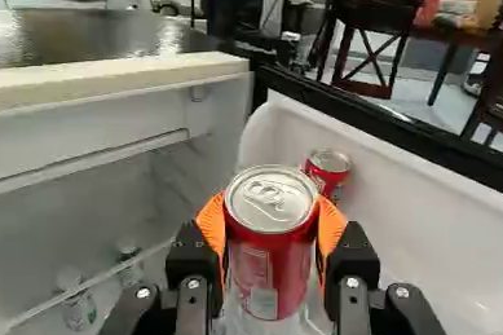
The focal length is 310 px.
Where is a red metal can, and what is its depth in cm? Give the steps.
Location: (329, 166)
Endpoints: (306, 162), (345, 180)
Apparent span = √((345 - 306)² + (180 - 162)²) = 43 px
Actual span ≈ 5.2 cm
Depth = focal length · actual span / apparent span = 310 · 5.2 / 43 = 37.5 cm
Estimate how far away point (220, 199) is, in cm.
18.6
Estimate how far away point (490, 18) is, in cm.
223.8
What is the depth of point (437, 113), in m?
2.818
